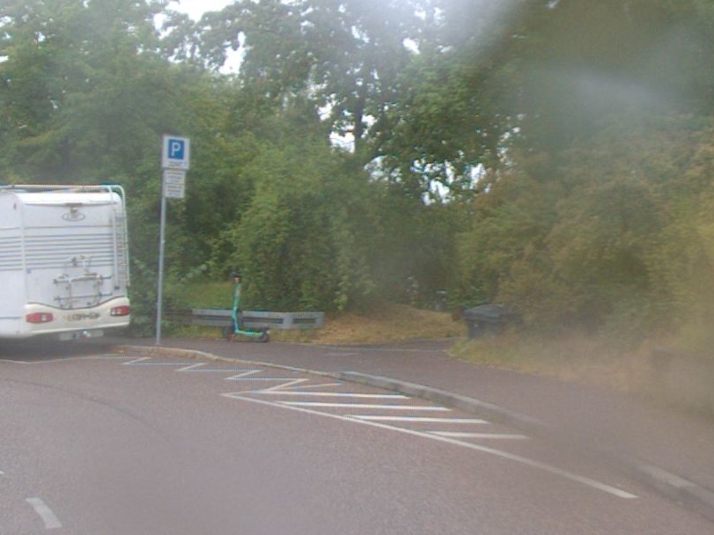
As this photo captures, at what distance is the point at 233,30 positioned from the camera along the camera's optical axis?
3192cm

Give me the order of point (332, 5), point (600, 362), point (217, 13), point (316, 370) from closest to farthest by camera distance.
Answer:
point (600, 362), point (316, 370), point (332, 5), point (217, 13)

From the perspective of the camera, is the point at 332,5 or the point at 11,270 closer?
the point at 11,270

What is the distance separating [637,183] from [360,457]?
690 centimetres

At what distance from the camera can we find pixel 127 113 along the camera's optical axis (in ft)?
105

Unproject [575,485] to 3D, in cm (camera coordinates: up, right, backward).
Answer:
(-151, 159, -1025)

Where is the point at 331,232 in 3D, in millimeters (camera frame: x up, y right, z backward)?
(657, -500, -28222)

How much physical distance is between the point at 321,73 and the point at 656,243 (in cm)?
1407

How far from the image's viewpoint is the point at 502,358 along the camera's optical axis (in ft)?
67.2

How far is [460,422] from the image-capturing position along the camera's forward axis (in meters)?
14.7

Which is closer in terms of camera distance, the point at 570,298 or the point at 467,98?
the point at 570,298

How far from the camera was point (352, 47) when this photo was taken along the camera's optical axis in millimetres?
31405

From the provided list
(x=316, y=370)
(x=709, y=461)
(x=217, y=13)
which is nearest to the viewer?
(x=709, y=461)

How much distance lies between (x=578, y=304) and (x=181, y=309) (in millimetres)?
11323

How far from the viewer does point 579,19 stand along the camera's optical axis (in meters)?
23.6

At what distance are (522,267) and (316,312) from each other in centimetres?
763

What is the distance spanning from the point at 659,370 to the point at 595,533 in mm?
7343

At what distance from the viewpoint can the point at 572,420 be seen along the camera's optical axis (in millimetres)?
13560

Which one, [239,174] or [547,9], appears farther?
[239,174]

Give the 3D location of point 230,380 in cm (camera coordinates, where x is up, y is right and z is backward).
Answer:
(-156, -183, -2083)

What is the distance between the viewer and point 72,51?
3216 centimetres

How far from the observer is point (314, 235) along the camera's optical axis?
2812cm

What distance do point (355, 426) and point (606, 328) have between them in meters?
7.49
